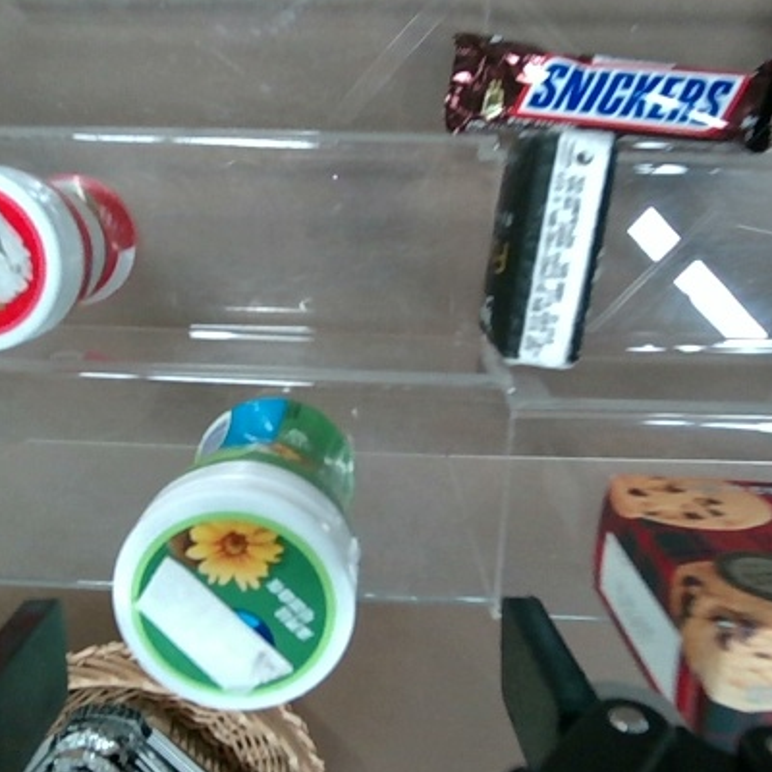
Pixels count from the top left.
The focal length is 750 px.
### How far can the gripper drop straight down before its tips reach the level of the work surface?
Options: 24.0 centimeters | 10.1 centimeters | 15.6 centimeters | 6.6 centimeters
24.0 centimeters

